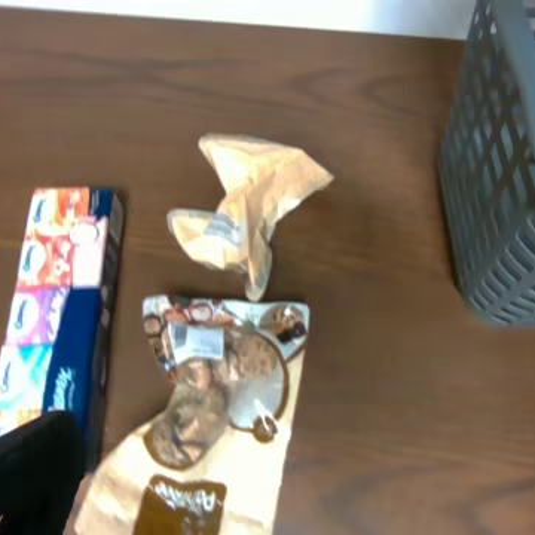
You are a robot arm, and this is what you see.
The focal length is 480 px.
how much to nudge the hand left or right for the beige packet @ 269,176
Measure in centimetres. left 4.2 centimeters
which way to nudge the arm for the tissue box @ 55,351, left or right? left
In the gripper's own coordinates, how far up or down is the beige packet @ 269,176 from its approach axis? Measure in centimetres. down 6.2 centimeters
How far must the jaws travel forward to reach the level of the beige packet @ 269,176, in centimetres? 41.7 centimeters
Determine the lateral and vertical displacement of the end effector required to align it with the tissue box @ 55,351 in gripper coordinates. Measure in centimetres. left 21.4 centimeters, then down 16.9 centimeters
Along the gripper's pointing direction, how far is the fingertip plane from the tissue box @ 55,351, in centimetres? 26.1 centimeters
